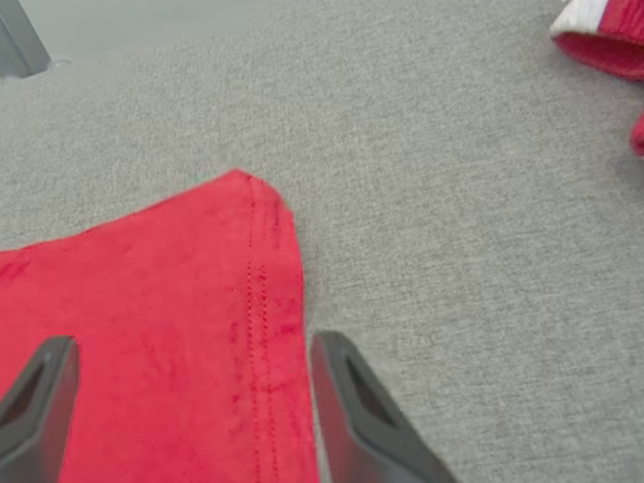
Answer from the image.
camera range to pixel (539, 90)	10 inches
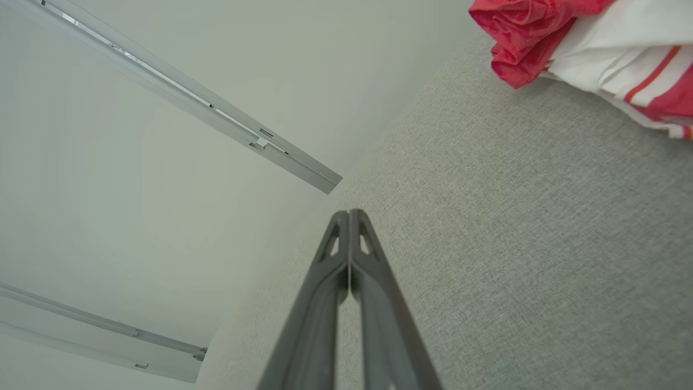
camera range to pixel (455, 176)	10 inches
